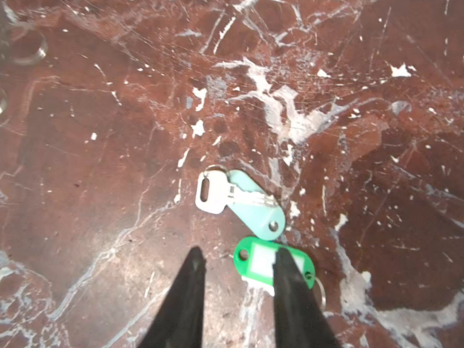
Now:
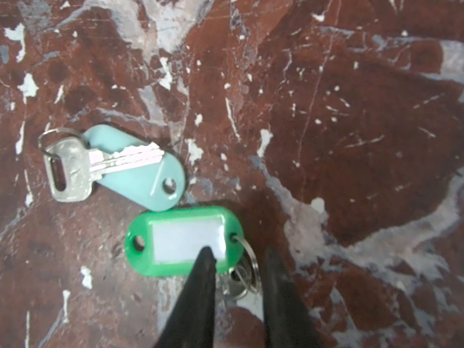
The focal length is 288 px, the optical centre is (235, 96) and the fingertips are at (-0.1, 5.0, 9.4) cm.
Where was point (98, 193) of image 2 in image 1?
[224, 212]
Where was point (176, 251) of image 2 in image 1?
[266, 269]
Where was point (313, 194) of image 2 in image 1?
[364, 268]
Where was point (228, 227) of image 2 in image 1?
[306, 267]
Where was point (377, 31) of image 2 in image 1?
[429, 182]
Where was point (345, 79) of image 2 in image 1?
[402, 203]
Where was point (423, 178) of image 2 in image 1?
[439, 286]
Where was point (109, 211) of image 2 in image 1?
[228, 226]
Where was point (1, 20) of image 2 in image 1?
[193, 81]
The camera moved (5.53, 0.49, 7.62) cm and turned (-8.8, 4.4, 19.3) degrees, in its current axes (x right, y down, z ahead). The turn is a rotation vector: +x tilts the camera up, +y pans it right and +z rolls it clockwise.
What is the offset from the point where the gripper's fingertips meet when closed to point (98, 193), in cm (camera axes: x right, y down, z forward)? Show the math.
In image 1: (224, 212)
Lens distortion: small
With the camera's turn undone = (224, 212) rotated by (8.8, -4.4, -19.3) degrees = (233, 165)
Parallax in x = 233 - 98 = 135 px
Pixels from centre = 233 - 235 = -2 px
Depth = (focal length · move right - pixels from centre · move ahead) / parallax = (288 · 5.53 - (-2) · 7.62) / 135 = (1592.64 - (-15.24)) / 135 = 1607.88 / 135 = 11.9 cm
Right of the camera ≈ -5.7 cm
Down from the camera ≈ 3.8 cm
Offset = (right, down, depth) - fingertips = (-5.7, 3.8, 11.9) - (-0.1, 5.0, 9.4) = (-5.6, -1.2, 2.5) cm
Between the fingers? no
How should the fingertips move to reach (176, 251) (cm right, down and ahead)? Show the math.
In image 1: (266, 269)
Lens distortion: small
With the camera's turn undone = (266, 269) rotated by (8.8, -4.4, -19.3) degrees = (287, 198)
Parallax in x = 287 - 176 = 111 px
Pixels from centre = 287 - 235 = 52 px
Depth = (focal length · move right - pixels from centre · move ahead) / parallax = (288 · 5.53 - 52 · 7.62) / 111 = (1592.64 - 396.24) / 111 = 1196.4 / 111 = 10.8 cm
Right of the camera ≈ -2.2 cm
Down from the camera ≈ 5.5 cm
Offset = (right, down, depth) - fingertips = (-2.2, 5.5, 10.8) - (-0.1, 5.0, 9.4) = (-2.1, 0.5, 1.4) cm
Between the fingers? maybe
